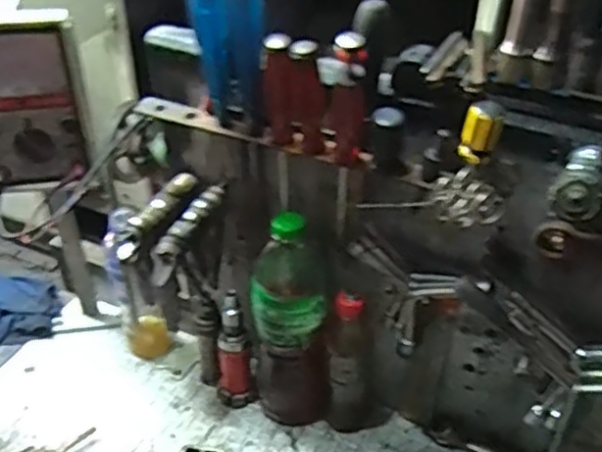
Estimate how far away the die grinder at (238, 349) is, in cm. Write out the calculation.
Endpoints: (235, 291), (235, 408)
Actual size ~ 13.2 cm
Apparent size = 408 - 291 = 117 px
Focal length ~ 690 px
Distance from the camera = focal length * actual size / apparent size = 690 * 13.2 / 117 = 77.8 cm
